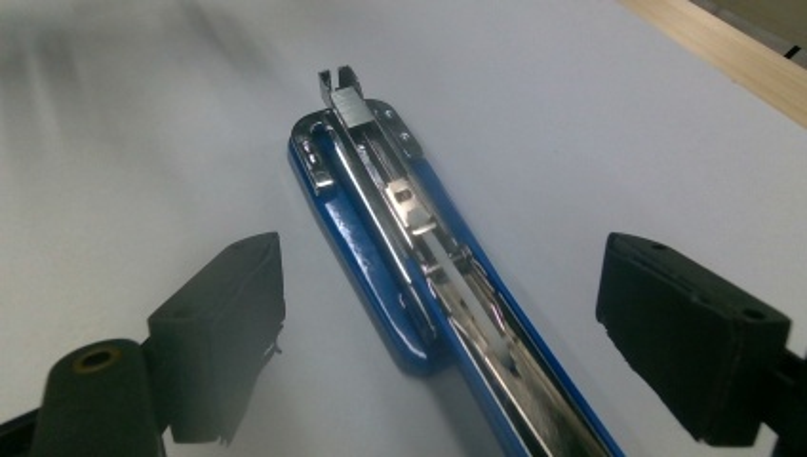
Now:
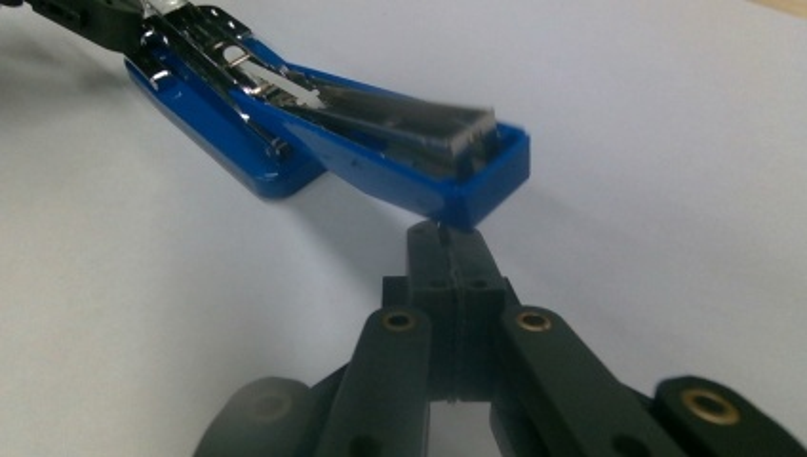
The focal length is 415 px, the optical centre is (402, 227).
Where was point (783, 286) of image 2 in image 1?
out of view
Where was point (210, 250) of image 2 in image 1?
[338, 420]
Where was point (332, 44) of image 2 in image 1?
[495, 178]
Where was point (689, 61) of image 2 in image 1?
out of view
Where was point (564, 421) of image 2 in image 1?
on the gripper
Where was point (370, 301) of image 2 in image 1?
out of view
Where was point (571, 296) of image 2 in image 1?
out of view
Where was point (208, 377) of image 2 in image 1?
out of view
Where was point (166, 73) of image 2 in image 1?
[331, 183]
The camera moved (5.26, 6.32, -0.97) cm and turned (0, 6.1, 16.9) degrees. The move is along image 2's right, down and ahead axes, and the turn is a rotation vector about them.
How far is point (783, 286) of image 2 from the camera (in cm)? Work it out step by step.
Same point in image 1: out of view, so can't triangulate
Depth by eye ≈ 13.1 cm
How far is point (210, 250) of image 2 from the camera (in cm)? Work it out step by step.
Same point in image 1: (338, 420)
Lens distortion: small
With the camera's turn undone = (338, 420) rotated by (0, -6.1, -16.9) degrees = (353, 440)
Parallax in y = 440 − 250 = 190 px
Pixels from centre = 440 − 227 = 213 px
Depth = (focal length × move down − pixels from centre × move ahead) / parallax = (415 × 6.32 − 213 × (-0.97)) / 190 = (2622.8 − (-206.61)) / 190 = 2829.41 / 190 = 14.9 cm
